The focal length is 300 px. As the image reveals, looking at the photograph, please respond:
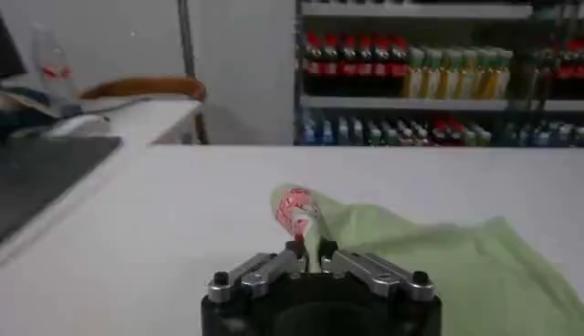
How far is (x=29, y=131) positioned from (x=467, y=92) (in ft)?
4.973

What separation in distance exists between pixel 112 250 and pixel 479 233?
0.432 m

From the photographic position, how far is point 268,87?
72.22 inches

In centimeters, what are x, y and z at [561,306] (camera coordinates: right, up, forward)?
(24.1, -12.0, 26.9)

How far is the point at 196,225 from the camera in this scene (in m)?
0.381

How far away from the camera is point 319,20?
147.0 cm

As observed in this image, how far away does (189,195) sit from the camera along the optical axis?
0.446 meters

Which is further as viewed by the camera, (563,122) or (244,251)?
(563,122)

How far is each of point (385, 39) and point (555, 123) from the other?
3.104ft

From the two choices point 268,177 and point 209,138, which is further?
point 209,138

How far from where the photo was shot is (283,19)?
5.471 ft

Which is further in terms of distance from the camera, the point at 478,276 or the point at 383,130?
the point at 383,130

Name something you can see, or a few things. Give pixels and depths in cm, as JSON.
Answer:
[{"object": "shirt", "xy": [438, 266], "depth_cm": 31.5}]

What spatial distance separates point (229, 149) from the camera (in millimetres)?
603

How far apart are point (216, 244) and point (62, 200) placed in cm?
25.9

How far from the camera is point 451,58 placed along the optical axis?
1.242 m

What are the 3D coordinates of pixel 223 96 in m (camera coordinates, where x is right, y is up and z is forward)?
(-0.436, 0.471, 1.881)

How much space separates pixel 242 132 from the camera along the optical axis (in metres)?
1.986
